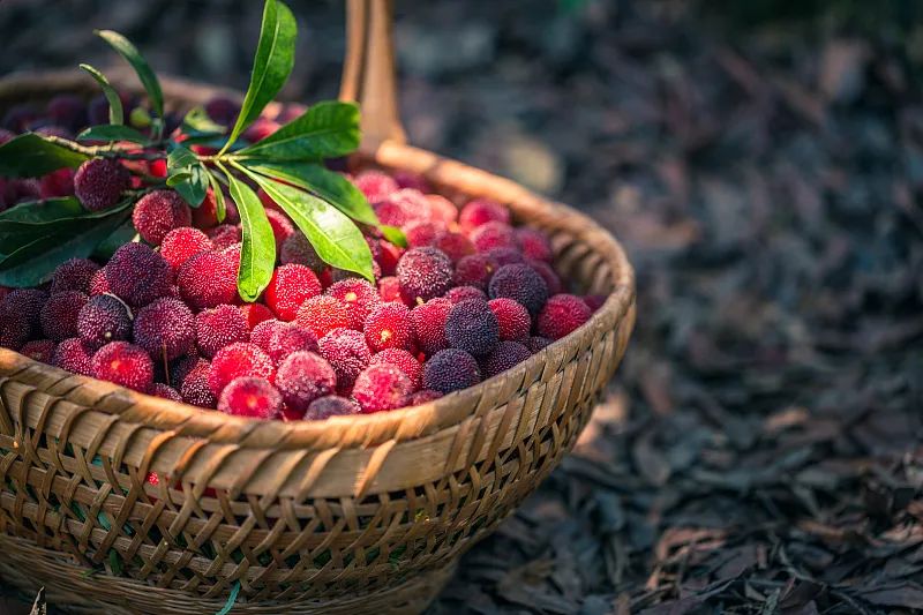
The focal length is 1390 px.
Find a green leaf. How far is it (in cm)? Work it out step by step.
Pixel: (321, 226)
Edges: (239, 166), (374, 275)
Span in the image = sqrt((374 - 239)**2 + (275 - 166)**2) = 174 px
Real span ~ 6.8 cm
Distance from the camera = focal length * real span / span in the image = 1390 * 6.8 / 174 = 54.3 cm
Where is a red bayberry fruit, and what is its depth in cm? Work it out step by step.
Pixel: (283, 339)
Edges: (250, 335), (316, 343)
Span in the image = sqrt((316 - 250)**2 + (343 - 335)**2) = 66 px
Real span ~ 2.5 cm
Distance from the camera = focal length * real span / span in the image = 1390 * 2.5 / 66 = 52.7 cm
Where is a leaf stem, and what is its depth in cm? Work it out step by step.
Pixel: (103, 150)
Edges: (42, 137), (164, 158)
Span in the image = sqrt((164 - 42)**2 + (158 - 137)**2) = 124 px
Real span ~ 5.0 cm
Distance from the camera = focal length * real span / span in the image = 1390 * 5.0 / 124 = 56.0 cm
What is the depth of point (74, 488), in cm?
48.7
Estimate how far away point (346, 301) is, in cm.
54.9
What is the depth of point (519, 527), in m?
0.639
